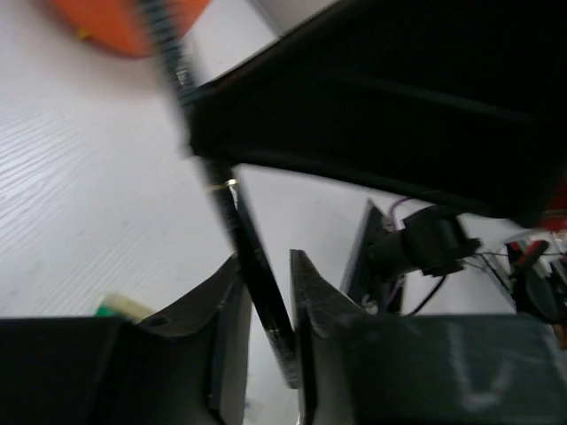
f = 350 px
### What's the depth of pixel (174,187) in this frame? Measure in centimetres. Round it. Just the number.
33

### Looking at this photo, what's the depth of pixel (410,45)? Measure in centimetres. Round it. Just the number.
8

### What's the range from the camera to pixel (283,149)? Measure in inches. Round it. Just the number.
3

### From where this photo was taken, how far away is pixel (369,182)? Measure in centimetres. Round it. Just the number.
9

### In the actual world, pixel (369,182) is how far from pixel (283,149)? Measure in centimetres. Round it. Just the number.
2

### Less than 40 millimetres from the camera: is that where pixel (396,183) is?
No.

